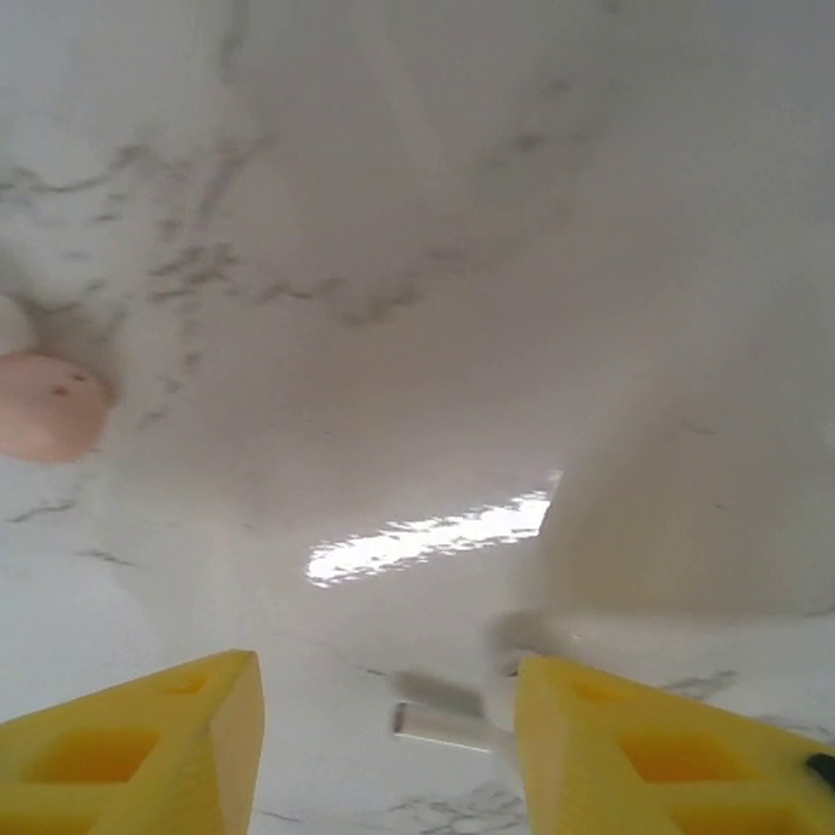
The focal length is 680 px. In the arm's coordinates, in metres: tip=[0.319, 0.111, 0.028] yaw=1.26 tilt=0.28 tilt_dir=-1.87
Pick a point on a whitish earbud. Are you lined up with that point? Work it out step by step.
Whitish earbud: at (460, 729)
Where the gripper would land: (422, 602)
Offset right in the picture: about 0.007 m
Offset up in the picture: about -0.023 m
Picture right, in the arm's axes = (cos(yaw), sin(yaw)) = (cos(1.26), sin(1.26)) = (0.306, 0.952)
Picture up, in the arm's axes = (-sin(yaw), cos(yaw)) = (-0.952, 0.306)
Move = offset right * picture right + offset up * picture up = 0.007 * (0.306, 0.952) + (-0.023) * (-0.952, 0.306) = (0.024, 0.000) m
Target = tip + move = (0.319, 0.111) + (0.024, 0.000) = (0.343, 0.111) m
Length of the move = sqrt(0.024^2 + 0.000^2) = 0.024 m
Lined up (within 0.02 m)? 0.024 >= 0.02, so no
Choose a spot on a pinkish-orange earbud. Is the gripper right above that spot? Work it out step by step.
Pinkish-orange earbud: at (30, 407)
Where the gripper would land: (422, 602)
Offset right in the picture: about -0.052 m
Offset up in the picture: about 0.034 m
Picture right, in the arm's axes = (cos(yaw), sin(yaw)) = (cos(1.26), sin(1.26)) = (0.306, 0.952)
Picture up, in the arm's axes = (-sin(yaw), cos(yaw)) = (-0.952, 0.306)
Move = offset right * picture right + offset up * picture up = -0.052 * (0.306, 0.952) + 0.034 * (-0.952, 0.306) = (-0.048, -0.039) m
Target = tip + move = (0.319, 0.111) + (-0.048, -0.039) = (0.271, 0.072) m
Length of the move = sqrt((-0.048)^2 + (-0.039)^2) = 0.062 m
Lined up (within 0.02 m)? 0.062 >= 0.02, so no
